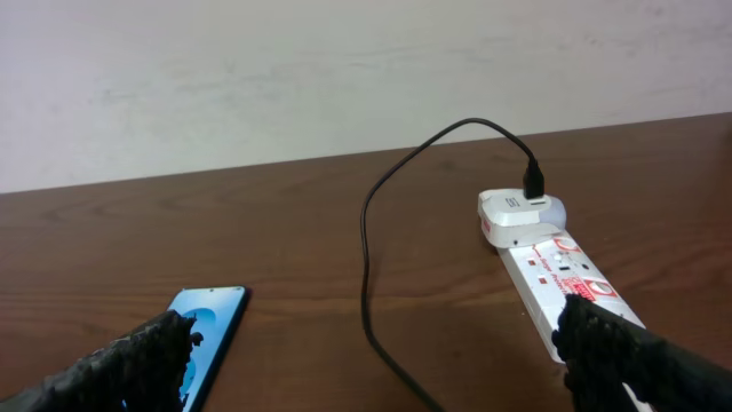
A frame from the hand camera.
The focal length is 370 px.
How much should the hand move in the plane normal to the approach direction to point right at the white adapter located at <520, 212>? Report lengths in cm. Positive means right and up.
(13.6, -6.9)
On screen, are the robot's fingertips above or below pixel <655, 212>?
below
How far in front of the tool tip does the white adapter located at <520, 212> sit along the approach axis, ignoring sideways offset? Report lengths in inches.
8.6
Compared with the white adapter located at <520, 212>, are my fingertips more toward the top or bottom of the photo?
bottom
